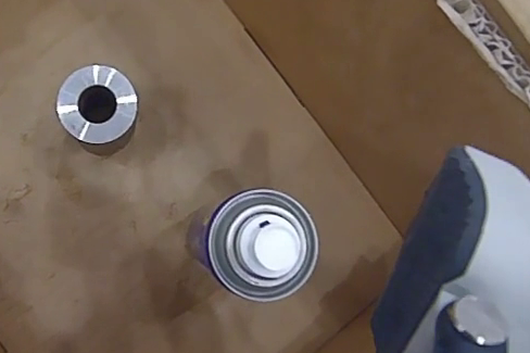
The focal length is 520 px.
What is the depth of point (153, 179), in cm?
29.6
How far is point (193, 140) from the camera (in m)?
0.300
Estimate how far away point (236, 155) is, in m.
0.301
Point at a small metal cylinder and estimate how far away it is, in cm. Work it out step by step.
Pixel: (97, 102)
Opposite edges: (68, 76), (129, 137)
Apparent size = sqrt((129 - 68)**2 + (137 - 76)**2) = 86 px
Actual size ~ 4.2 cm
Depth = focal length * actual size / apparent size = 520 * 4.2 / 86 = 25.4 cm
